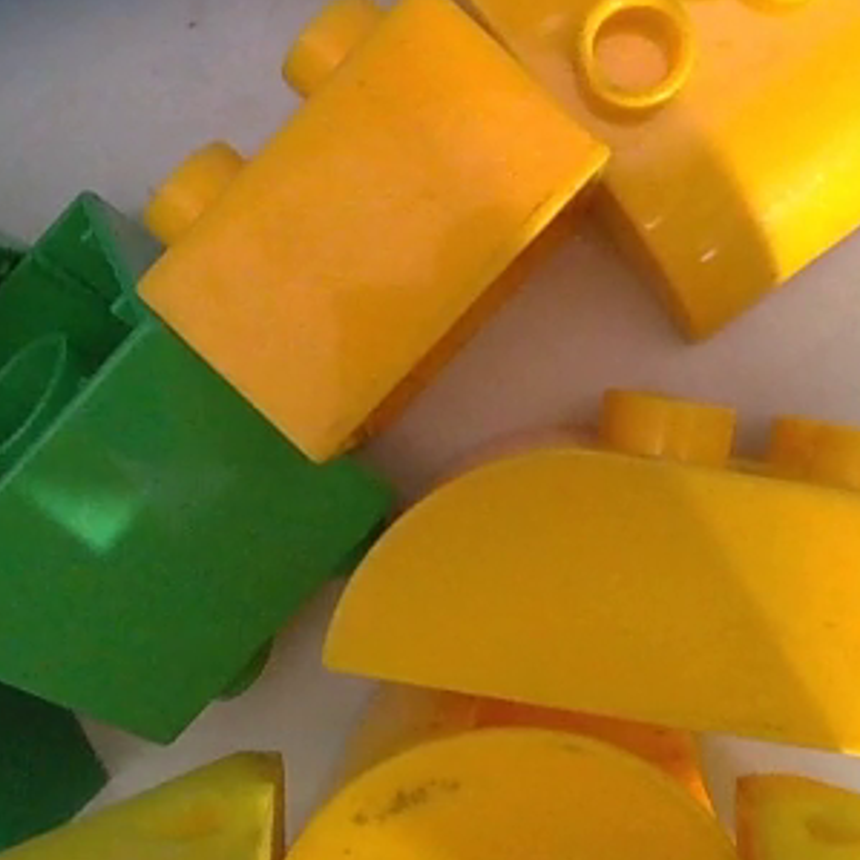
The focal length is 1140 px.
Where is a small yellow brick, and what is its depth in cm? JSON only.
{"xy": [378, 208], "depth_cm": 8.1}
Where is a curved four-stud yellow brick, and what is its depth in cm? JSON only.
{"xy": [694, 7], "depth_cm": 9.1}
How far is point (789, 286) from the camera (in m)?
0.113
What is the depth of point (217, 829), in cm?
8.1
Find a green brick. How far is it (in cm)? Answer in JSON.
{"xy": [133, 510], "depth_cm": 8.6}
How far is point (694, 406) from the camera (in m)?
0.088
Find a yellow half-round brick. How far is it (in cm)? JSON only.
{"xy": [766, 625], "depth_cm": 8.2}
